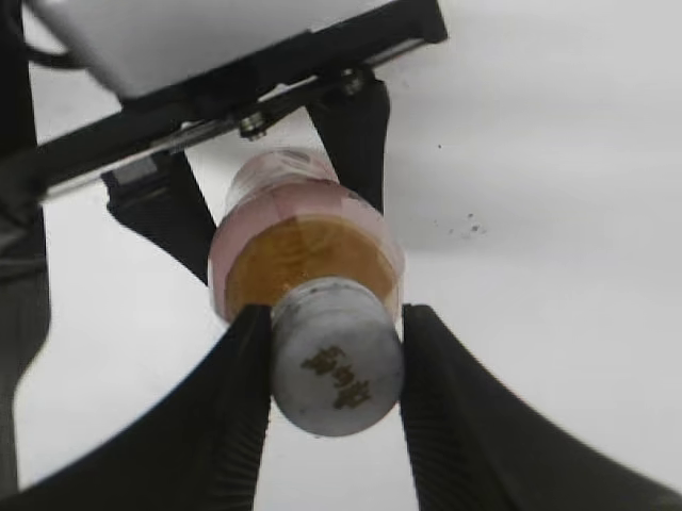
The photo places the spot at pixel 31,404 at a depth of 32.2 centimetres.
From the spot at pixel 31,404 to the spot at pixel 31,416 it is 0.9 centimetres.
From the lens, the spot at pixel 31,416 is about 32.4 centimetres away.
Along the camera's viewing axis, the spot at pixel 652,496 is 5.6 centimetres out.
